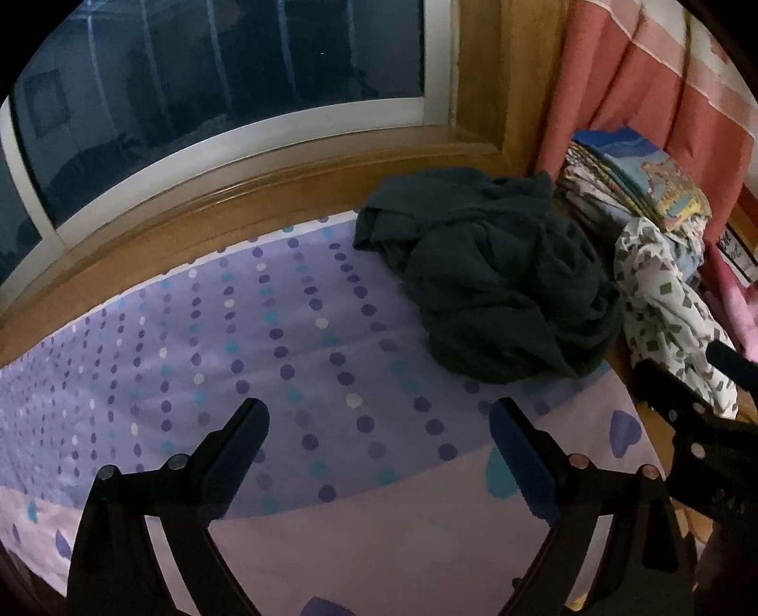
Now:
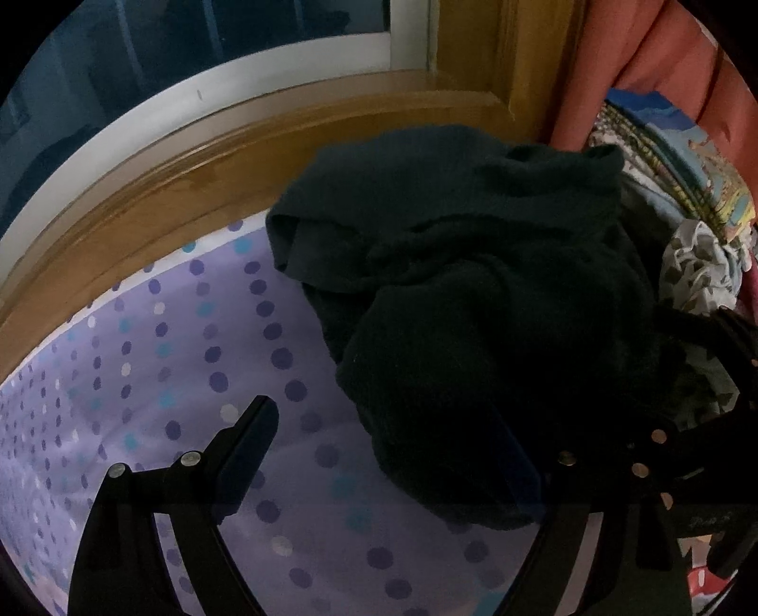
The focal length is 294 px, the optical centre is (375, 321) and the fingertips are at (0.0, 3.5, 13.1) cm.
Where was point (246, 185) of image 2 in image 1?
[333, 196]
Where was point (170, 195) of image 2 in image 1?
[283, 192]
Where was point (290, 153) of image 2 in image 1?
[365, 178]
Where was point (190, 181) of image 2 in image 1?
[300, 184]
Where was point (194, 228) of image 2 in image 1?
[293, 218]
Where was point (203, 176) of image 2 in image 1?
[309, 183]
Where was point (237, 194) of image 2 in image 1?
[327, 199]
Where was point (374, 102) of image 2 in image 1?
[418, 150]
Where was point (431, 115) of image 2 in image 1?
[452, 160]
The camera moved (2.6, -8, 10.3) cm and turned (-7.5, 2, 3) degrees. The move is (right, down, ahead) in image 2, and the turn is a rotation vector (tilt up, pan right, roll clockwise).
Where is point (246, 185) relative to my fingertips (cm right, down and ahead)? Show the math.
Match in image 1: (333, 196)
Lens distortion: too large to triangulate
Estimated depth ≈ 17.8 cm
Right of the camera ≈ -9.2 cm
Down from the camera ≈ -9.6 cm
Offset = (right, down, depth) - fingertips = (-9.2, -9.6, 17.8) - (0.0, 3.5, 13.1) = (-9.2, -13.1, 4.7) cm
Between the fingers? no
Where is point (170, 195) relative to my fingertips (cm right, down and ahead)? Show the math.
Match in image 1: (283, 192)
Lens distortion: too large to triangulate
Estimated depth ≈ 15.4 cm
Right of the camera ≈ -14.4 cm
Down from the camera ≈ -8.8 cm
Offset = (right, down, depth) - fingertips = (-14.4, -8.8, 15.4) - (0.0, 3.5, 13.1) = (-14.4, -12.3, 2.3) cm
Between the fingers? no
